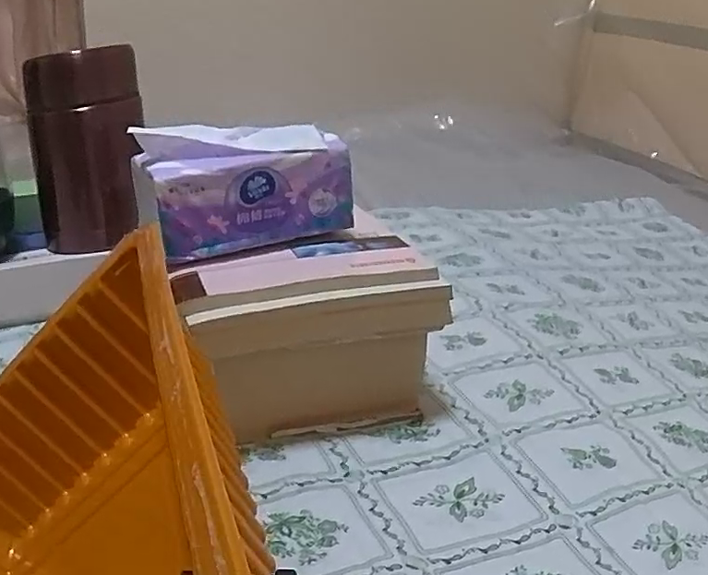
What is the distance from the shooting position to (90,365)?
1.001 feet

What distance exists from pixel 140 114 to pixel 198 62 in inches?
34.62

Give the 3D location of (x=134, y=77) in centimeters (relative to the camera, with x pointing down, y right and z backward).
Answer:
(-20.5, -19.8, -61.4)

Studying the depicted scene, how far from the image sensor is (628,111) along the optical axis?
1.60 meters

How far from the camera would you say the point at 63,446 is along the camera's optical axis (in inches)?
12.75

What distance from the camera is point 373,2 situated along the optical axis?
1527mm

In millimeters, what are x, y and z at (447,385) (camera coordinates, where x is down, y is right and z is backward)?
(71, 70, -513)

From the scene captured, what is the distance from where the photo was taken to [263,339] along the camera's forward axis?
40.8cm

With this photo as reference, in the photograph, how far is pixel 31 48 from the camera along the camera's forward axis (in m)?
1.89

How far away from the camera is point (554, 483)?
406 millimetres

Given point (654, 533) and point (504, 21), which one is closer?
point (654, 533)

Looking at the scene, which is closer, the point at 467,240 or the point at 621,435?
the point at 621,435

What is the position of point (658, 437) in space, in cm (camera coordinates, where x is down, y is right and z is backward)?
(9.7, 22.5, -46.2)

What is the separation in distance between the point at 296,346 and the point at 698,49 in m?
1.40

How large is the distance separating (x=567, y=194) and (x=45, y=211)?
32.04 inches

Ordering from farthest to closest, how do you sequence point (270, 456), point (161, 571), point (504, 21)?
1. point (504, 21)
2. point (270, 456)
3. point (161, 571)

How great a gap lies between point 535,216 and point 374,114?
723 mm

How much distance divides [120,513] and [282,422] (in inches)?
7.28

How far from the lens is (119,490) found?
274 mm

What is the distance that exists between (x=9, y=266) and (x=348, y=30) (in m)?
1.14

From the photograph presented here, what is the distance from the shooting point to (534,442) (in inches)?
17.58

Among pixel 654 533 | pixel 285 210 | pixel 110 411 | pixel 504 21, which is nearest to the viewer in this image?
pixel 110 411
